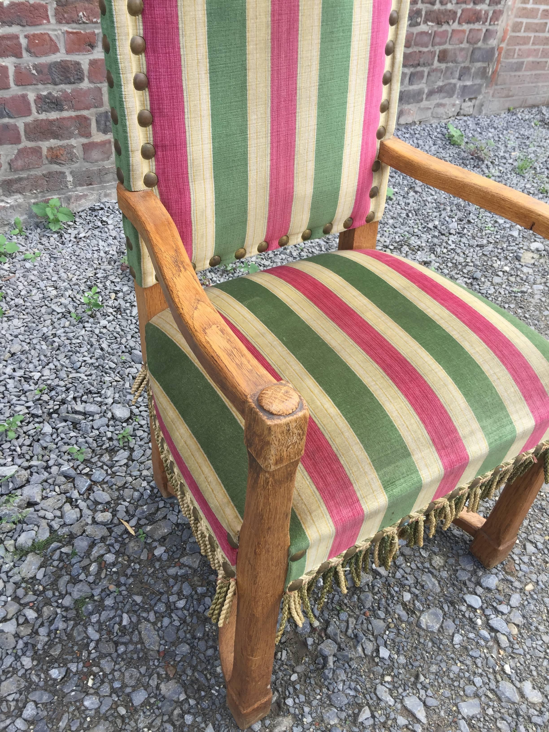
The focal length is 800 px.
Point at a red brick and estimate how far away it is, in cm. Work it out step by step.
Location: (49, 73)
Edges: (14, 75), (83, 71)
Span in pixels = √((83 - 14)² + (75 - 71)²) = 69 px
Real span ≈ 23.6 cm
Distance = focal length × real span / span in pixels = 800 × 23.6 / 69 = 273.6 cm
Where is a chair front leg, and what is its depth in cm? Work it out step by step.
Location: (263, 546)
Edges: (243, 728), (281, 382)
Span in pixels = √((281 - 243)² + (728 - 382)²) = 348 px
Real span ≈ 51.9 cm
Distance = focal length × real span / span in pixels = 800 × 51.9 / 348 = 119.3 cm
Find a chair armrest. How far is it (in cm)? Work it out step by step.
Location: (193, 302)
Edges: (118, 184), (244, 410)
Span in pixels = √((244 - 118)² + (410 - 184)²) = 259 px
Real span ≈ 39.6 cm
Distance = focal length × real span / span in pixels = 800 × 39.6 / 259 = 122.3 cm
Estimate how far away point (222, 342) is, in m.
1.154
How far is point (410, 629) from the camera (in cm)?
176.0
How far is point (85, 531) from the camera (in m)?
1.897
